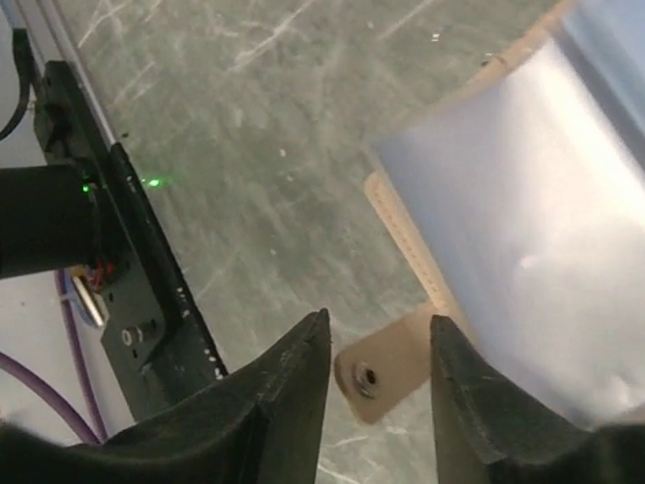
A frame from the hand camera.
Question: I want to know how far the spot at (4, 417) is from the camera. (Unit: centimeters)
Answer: 72.9 centimeters

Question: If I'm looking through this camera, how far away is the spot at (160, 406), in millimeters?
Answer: 373 millimeters

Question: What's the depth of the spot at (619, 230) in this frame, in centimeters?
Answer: 14.3 centimeters

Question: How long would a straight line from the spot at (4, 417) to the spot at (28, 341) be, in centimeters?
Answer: 19.6 centimeters

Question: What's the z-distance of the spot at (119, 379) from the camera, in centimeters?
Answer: 41.9 centimeters

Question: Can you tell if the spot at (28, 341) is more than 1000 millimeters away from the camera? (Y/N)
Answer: N

